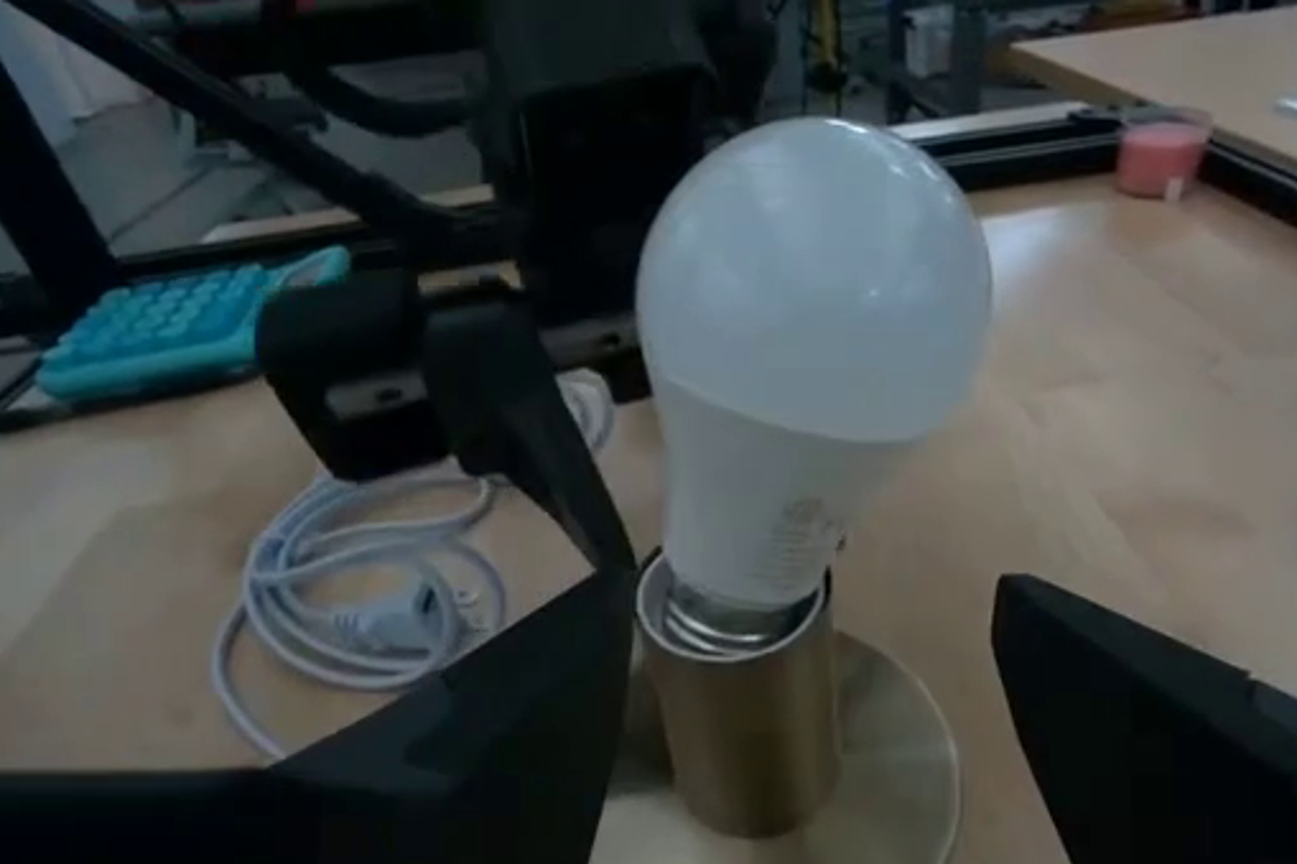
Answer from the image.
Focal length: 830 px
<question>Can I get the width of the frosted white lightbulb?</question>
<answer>approx. 4.5 centimeters</answer>
